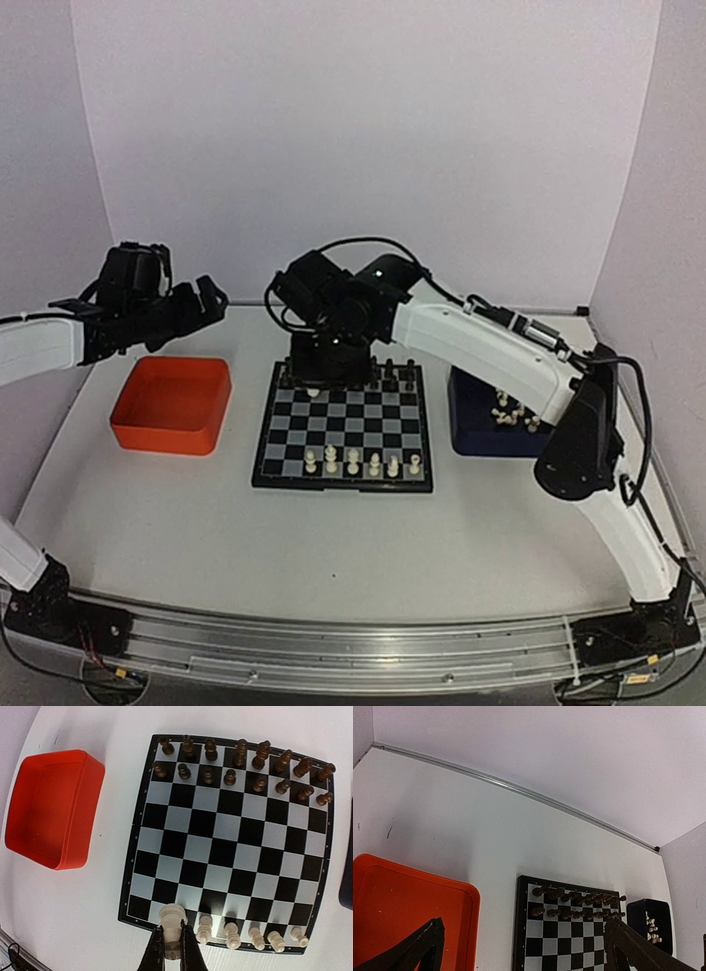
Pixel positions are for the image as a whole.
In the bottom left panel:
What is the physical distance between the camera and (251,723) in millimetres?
242

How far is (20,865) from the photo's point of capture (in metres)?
0.33

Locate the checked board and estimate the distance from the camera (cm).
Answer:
[220, 850], 22.8 cm

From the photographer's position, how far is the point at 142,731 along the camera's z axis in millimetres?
280

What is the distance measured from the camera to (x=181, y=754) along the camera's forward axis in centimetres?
24.7

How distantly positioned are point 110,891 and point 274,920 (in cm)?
23.8

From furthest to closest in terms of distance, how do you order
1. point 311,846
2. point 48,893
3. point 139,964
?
point 48,893 → point 139,964 → point 311,846

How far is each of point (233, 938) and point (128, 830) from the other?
0.20 metres

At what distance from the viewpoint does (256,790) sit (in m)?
0.22

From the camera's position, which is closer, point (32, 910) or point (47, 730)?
point (32, 910)

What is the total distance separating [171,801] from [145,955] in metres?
0.20

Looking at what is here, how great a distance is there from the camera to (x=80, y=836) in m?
0.26

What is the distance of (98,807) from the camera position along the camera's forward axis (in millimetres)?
286

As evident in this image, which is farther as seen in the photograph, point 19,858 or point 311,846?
point 19,858

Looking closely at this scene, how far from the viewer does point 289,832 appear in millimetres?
211

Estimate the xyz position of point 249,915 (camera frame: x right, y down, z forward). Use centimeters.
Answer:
(9.7, 9.7, 21.5)

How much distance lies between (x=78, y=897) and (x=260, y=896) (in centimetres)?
28.2

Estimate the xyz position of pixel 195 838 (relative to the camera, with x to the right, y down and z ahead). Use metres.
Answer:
(0.029, 0.000, 0.235)
